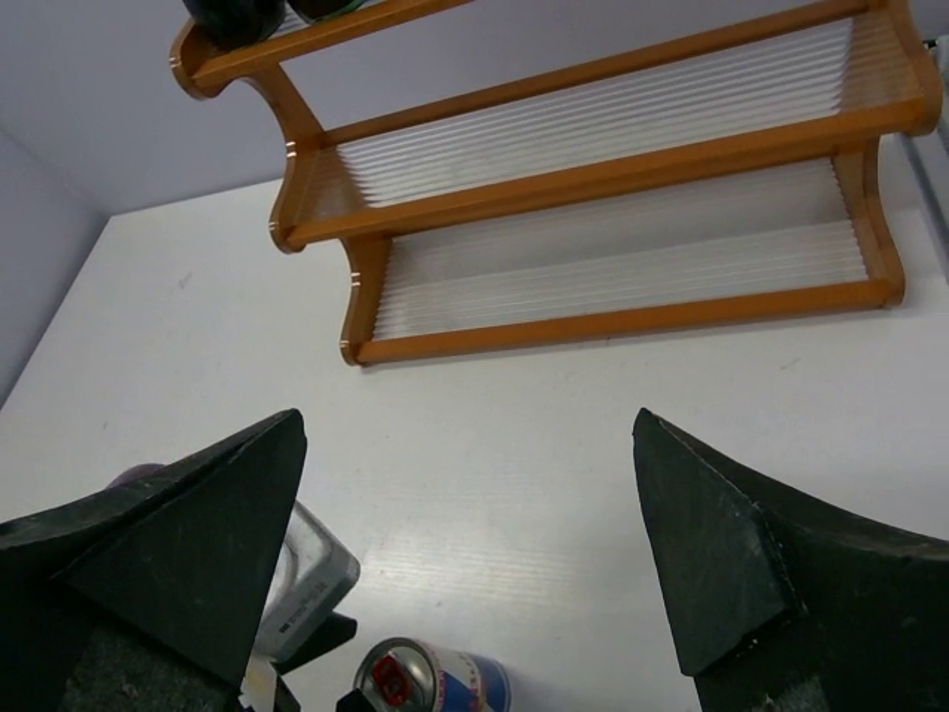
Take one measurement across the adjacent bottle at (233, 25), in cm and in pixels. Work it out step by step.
Actual size ≈ 5.6 cm
Endpoints: (197, 25), (279, 25)
Size in the image = 279 - 197 = 82 px
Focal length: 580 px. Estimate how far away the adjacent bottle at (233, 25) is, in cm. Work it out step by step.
Distance from the camera = focal length × actual size / size in the image = 580 × 5.6 / 82 = 39.6 cm
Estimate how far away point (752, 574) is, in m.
0.081
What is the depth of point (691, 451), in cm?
11.0
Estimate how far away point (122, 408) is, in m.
0.712
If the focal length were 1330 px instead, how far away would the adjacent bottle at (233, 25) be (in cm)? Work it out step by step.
Distance from the camera = focal length × actual size / size in the image = 1330 × 5.6 / 82 = 90.8 cm
